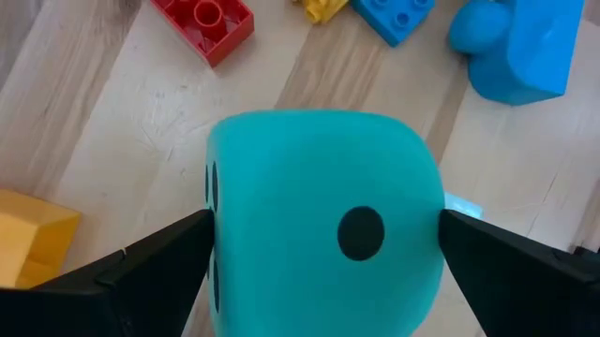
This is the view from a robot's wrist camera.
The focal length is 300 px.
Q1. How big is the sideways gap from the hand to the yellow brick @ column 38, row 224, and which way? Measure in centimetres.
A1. Left: 12.7 centimetres

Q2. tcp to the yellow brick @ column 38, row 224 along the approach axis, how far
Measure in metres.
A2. 0.020 metres

